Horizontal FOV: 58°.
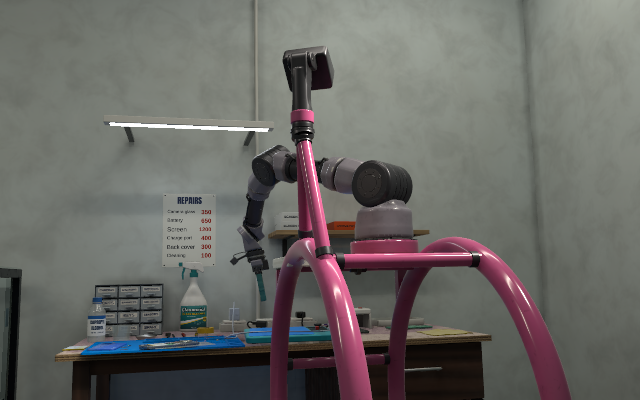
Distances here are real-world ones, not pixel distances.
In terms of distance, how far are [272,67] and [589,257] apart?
5.093 ft

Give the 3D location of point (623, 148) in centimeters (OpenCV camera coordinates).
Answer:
(115.4, -19.6, 220.3)

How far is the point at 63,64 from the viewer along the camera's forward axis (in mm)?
2322

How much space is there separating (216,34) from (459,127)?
1175mm

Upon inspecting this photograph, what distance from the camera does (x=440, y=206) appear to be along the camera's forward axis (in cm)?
262.2

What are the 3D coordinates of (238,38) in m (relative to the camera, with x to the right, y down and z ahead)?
(-0.353, -0.699, 2.506)

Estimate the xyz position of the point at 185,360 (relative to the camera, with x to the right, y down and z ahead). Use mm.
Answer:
(-403, 481, 1735)

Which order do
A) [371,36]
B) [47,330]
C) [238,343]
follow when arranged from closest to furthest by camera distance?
[238,343] → [47,330] → [371,36]

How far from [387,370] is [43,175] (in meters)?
1.496

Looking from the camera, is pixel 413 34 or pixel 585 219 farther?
pixel 413 34

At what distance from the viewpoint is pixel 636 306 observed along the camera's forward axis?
6.995ft

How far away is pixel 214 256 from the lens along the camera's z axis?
7.734ft

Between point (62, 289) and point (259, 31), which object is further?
point (259, 31)

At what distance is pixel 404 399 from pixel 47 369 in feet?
4.474

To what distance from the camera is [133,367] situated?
169.9 centimetres

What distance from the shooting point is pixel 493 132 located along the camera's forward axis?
2736 mm

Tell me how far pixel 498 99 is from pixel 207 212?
147.0 centimetres

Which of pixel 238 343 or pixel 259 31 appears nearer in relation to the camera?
pixel 238 343

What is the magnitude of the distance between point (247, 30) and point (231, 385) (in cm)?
149.2

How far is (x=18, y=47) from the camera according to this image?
2.291 metres

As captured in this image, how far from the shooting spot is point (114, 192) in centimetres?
230.2

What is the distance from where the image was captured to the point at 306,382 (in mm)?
2313

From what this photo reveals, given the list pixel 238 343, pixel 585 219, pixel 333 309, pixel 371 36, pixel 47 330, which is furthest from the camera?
pixel 371 36
